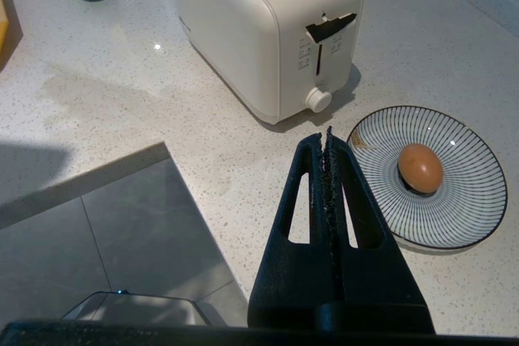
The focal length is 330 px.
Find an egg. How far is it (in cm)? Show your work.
Location: (421, 167)
Edge pixels: (407, 144), (433, 192)
Apparent size = √((433 − 407)² + (192 − 144)²) = 55 px
True size ≈ 5.9 cm
Distance = focal length × true size / apparent size = 330 × 5.9 / 55 = 35.4 cm
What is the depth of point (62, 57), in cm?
45.2
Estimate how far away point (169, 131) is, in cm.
40.4
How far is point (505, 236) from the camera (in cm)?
36.5
